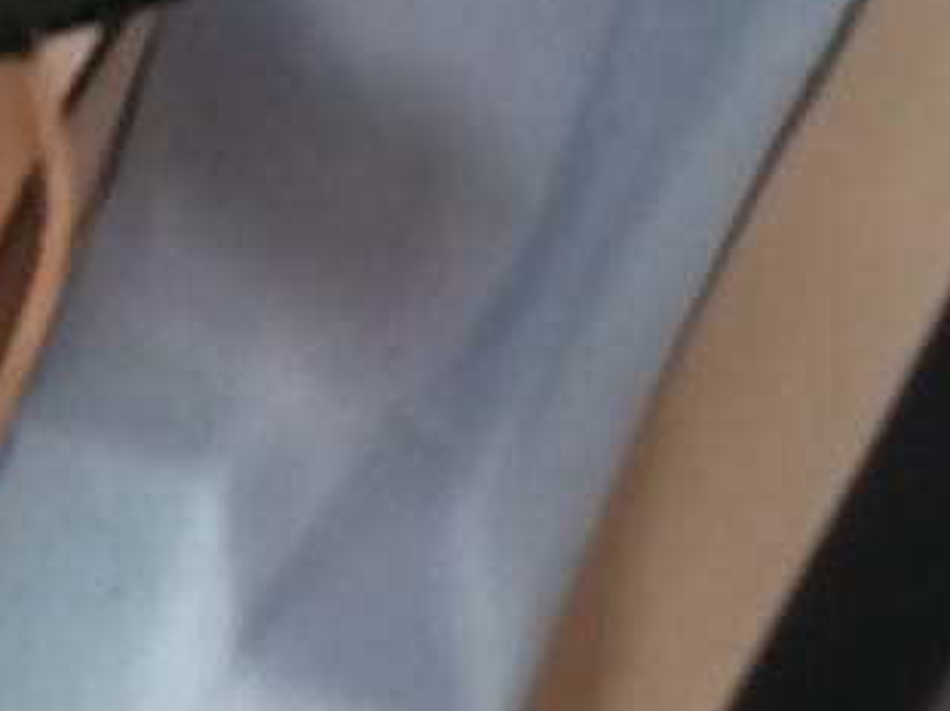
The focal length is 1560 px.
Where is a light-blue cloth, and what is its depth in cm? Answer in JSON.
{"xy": [347, 479], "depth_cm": 14.2}
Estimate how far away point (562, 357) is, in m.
0.142
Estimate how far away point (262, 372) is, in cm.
14.3
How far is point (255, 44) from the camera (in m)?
0.148
